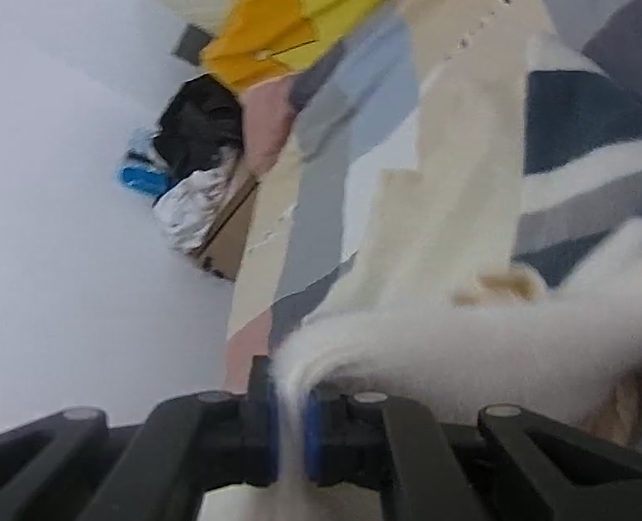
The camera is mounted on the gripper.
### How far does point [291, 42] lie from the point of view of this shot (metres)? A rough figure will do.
It's 1.3 m away.

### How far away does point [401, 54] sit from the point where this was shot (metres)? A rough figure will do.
Approximately 0.9 m.

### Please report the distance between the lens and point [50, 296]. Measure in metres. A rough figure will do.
1.5 m.

